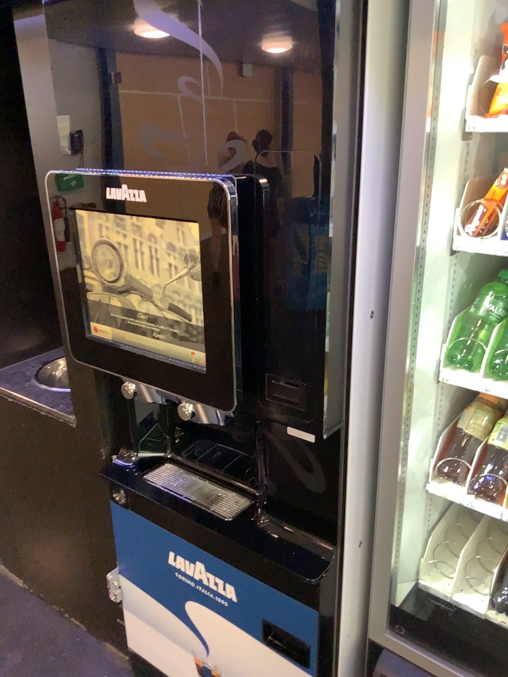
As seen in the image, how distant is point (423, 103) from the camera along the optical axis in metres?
0.87

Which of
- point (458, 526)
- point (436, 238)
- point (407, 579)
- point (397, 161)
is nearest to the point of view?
point (397, 161)

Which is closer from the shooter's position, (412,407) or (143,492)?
(412,407)

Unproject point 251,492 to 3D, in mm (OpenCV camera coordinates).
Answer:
(-4, 362, 1271)

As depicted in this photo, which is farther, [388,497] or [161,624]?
[161,624]

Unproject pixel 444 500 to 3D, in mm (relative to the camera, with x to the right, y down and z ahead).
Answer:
(449, 395, 1321)

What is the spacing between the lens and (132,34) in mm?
941

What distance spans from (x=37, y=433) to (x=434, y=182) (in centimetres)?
132

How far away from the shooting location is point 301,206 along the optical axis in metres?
0.88

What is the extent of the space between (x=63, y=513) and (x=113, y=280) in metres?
0.94

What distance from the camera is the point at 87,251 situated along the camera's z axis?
117 cm

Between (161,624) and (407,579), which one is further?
(161,624)

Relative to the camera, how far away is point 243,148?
91cm

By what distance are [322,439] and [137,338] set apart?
43 cm

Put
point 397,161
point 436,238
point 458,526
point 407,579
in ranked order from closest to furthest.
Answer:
point 397,161 → point 436,238 → point 407,579 → point 458,526

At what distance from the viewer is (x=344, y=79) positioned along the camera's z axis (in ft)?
2.72

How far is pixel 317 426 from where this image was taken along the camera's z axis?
3.31 ft

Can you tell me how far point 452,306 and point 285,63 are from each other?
0.62 metres

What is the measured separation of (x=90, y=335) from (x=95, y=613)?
3.63 feet

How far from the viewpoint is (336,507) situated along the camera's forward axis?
43.6 inches

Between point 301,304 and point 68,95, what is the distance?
659 mm

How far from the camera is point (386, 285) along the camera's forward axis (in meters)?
1.02

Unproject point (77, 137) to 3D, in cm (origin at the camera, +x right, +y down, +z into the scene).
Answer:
(-36, -40, 116)
